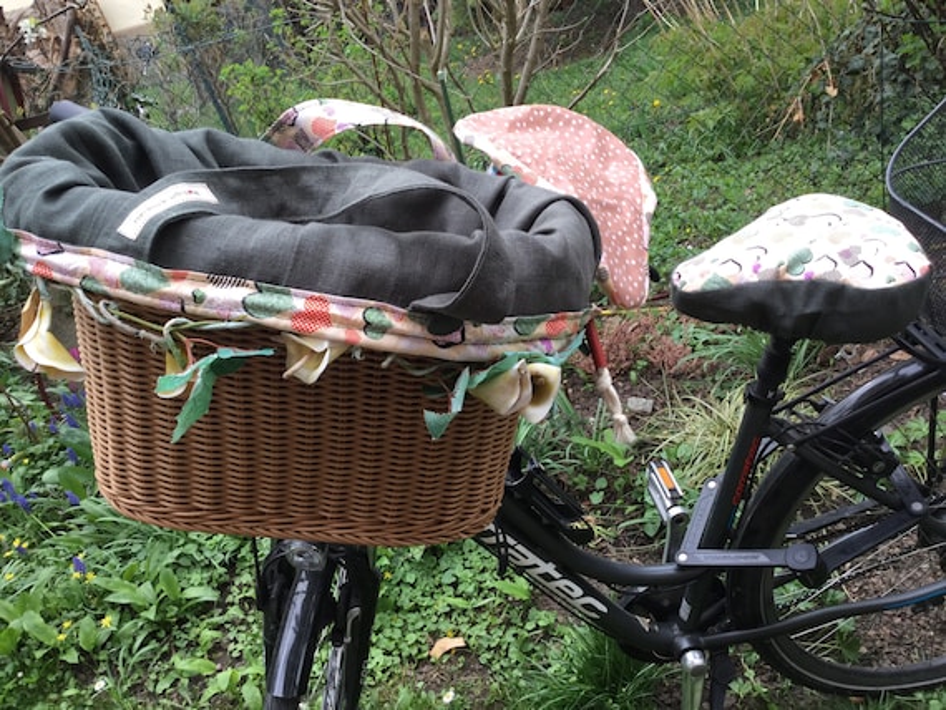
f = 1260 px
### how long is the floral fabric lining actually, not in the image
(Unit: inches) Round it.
Around 17 inches.

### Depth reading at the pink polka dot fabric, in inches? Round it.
Around 56 inches.

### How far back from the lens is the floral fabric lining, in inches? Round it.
Around 38 inches.

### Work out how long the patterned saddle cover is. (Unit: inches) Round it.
Around 10 inches.

